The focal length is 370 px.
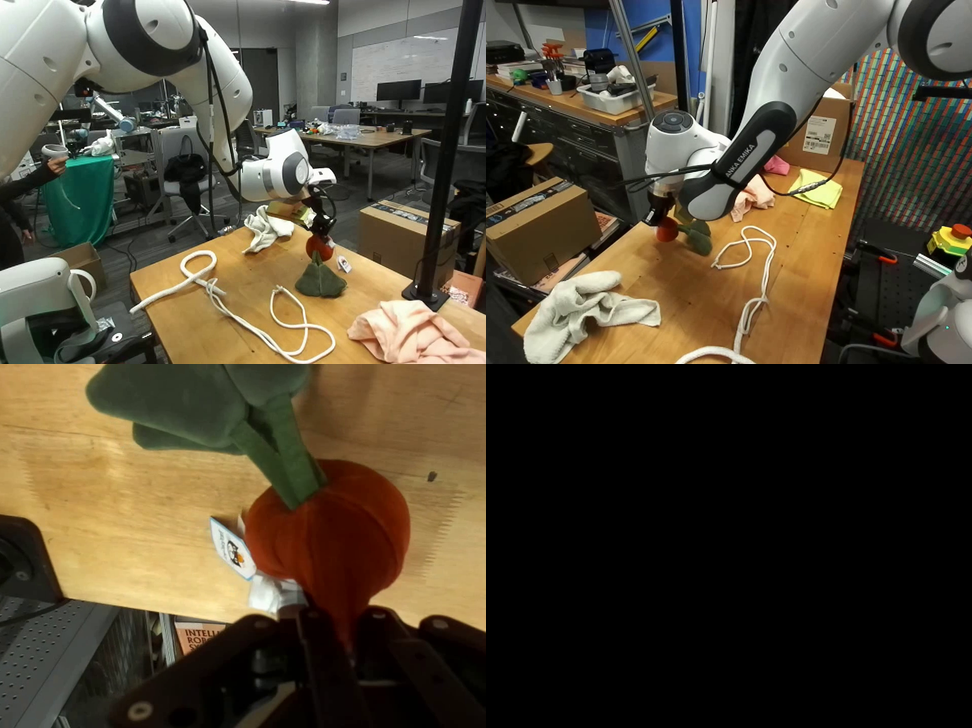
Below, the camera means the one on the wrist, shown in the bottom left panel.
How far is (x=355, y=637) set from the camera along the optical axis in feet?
0.426

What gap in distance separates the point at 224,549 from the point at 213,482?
0.165 feet

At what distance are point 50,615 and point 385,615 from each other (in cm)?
110.0

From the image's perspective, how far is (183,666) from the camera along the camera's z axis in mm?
99

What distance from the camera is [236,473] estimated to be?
225mm

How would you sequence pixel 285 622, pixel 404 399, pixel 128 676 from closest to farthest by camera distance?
pixel 285 622 < pixel 404 399 < pixel 128 676

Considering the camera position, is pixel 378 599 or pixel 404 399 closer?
pixel 404 399

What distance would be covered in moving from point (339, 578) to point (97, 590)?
235 mm

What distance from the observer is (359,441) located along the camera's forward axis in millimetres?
200

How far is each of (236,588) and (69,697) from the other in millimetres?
821

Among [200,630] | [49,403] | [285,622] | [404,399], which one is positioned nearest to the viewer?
[285,622]

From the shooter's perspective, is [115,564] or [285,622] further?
[115,564]

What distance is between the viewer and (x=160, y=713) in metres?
0.083

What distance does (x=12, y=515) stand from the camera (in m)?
0.278

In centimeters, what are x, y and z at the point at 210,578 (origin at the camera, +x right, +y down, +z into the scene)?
(-2.4, 2.5, 28.0)

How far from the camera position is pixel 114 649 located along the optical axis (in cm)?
147.4

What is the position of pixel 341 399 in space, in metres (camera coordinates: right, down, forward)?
(0.051, -0.075, 0.189)

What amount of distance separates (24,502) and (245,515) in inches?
6.22

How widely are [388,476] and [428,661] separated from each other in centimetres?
13.8

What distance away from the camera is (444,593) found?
251mm

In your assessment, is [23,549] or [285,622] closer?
[285,622]

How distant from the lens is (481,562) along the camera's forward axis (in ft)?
0.758

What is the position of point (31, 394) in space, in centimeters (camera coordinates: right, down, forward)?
(-12.2, -8.7, 21.9)
